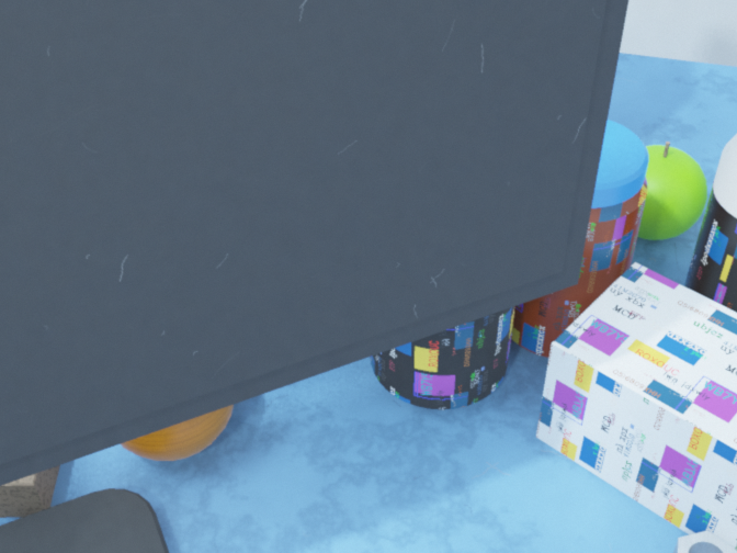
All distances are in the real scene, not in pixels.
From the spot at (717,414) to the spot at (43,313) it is 29 cm.
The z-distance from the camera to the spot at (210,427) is 48 cm.
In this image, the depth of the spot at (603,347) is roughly 46 cm.
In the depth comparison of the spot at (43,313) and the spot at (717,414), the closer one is the spot at (43,313).
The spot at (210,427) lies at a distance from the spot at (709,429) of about 23 cm.
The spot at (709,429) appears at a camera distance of 43 cm.
